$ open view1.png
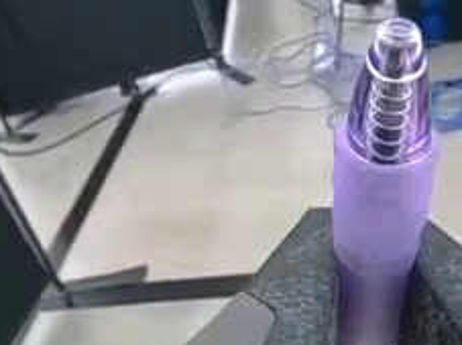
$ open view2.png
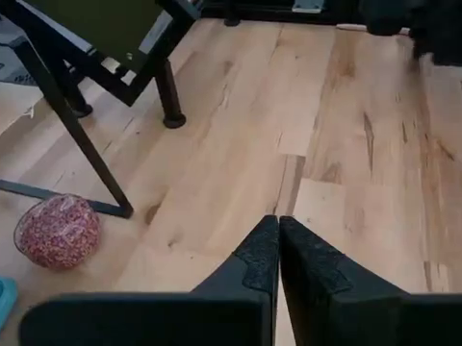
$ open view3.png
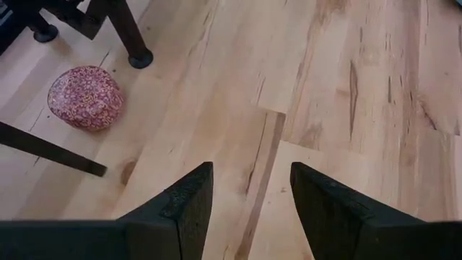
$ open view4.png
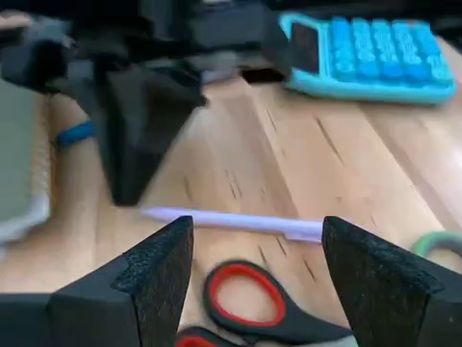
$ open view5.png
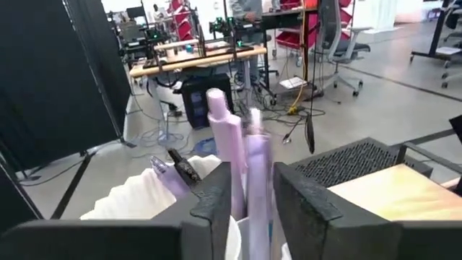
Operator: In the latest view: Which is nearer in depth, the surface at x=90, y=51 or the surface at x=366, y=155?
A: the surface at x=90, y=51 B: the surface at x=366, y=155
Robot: B: the surface at x=366, y=155
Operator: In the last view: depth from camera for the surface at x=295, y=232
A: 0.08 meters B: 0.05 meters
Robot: A: 0.08 meters
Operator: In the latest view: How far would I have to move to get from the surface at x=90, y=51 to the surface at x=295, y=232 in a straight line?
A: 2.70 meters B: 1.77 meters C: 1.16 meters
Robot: A: 2.70 meters
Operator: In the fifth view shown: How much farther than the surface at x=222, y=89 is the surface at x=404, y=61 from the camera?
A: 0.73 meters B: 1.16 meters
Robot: B: 1.16 meters
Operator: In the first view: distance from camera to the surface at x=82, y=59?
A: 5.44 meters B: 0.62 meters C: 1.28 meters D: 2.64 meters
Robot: D: 2.64 meters
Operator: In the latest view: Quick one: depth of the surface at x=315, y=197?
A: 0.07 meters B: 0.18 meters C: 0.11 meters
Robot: A: 0.07 meters
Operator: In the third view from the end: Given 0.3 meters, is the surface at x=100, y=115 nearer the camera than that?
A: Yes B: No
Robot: A: Yes
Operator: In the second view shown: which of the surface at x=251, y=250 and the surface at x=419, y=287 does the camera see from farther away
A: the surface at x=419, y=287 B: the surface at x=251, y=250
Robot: A: the surface at x=419, y=287
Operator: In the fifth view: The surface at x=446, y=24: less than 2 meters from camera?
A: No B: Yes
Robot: A: No
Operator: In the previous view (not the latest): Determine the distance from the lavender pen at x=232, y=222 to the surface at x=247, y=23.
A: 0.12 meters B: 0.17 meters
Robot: A: 0.12 meters
